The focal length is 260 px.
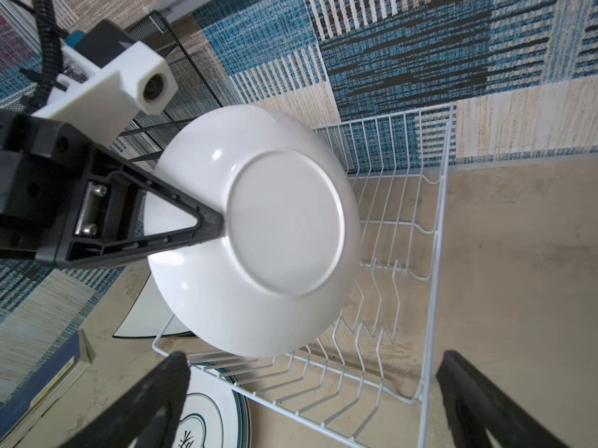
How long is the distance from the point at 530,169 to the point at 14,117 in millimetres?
578

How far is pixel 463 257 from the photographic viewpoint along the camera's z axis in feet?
1.19

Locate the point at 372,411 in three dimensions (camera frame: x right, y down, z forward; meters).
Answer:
(0.087, 0.205, 0.298)

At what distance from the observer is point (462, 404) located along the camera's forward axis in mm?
78

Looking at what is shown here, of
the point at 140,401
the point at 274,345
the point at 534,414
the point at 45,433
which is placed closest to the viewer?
the point at 140,401

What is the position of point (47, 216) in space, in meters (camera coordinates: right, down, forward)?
(-0.128, -0.004, 0.141)

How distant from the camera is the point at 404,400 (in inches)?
11.44

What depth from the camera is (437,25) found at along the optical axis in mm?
363

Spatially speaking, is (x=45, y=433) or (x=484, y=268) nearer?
(x=484, y=268)

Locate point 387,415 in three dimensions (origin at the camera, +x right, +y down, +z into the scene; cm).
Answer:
(10.2, 20.5, 29.2)

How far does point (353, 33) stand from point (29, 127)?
43.4cm

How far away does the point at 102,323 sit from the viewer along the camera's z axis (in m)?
0.63

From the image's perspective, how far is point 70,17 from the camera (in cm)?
58.4

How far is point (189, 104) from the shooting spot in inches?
25.79

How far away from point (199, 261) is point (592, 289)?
1.370ft

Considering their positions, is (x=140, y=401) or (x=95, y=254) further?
(x=95, y=254)

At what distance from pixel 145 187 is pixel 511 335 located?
0.39 meters

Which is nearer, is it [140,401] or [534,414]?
[140,401]

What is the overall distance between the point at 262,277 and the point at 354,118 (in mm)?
430

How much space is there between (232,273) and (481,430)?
146 mm

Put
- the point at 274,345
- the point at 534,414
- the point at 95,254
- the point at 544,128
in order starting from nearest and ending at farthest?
the point at 95,254
the point at 274,345
the point at 534,414
the point at 544,128

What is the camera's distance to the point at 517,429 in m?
0.06

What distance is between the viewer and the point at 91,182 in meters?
0.15
